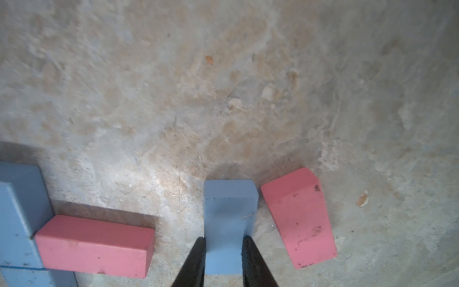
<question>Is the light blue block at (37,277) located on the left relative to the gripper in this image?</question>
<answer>Yep.</answer>
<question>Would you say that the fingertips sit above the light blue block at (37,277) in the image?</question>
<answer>Yep.</answer>
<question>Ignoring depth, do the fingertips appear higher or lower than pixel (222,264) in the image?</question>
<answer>Higher.</answer>
